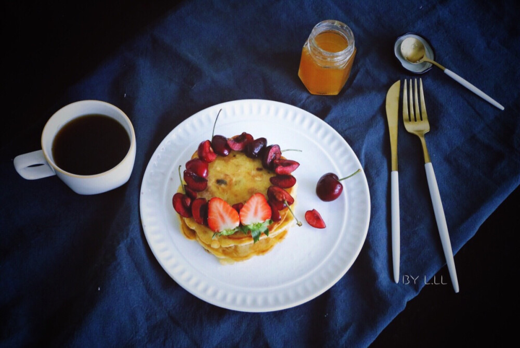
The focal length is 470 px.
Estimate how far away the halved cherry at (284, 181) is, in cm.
41.2
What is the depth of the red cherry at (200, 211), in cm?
39.6
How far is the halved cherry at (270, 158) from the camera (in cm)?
41.6
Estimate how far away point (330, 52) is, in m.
0.46
